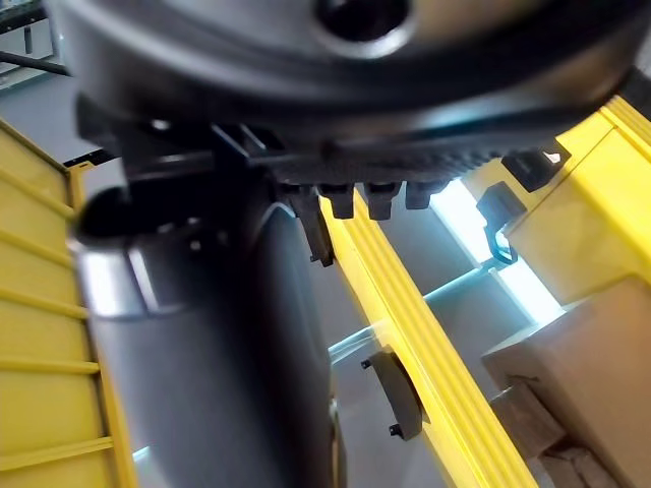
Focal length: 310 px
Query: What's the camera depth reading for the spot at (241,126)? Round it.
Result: The depth is 2 in.
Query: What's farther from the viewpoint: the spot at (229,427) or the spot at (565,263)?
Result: I'd go with the spot at (565,263).
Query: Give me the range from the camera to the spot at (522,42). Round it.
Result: That's 2 in.
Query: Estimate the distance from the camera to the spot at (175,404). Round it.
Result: Its depth is about 2 in.
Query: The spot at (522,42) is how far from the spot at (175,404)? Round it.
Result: roughly 3 in
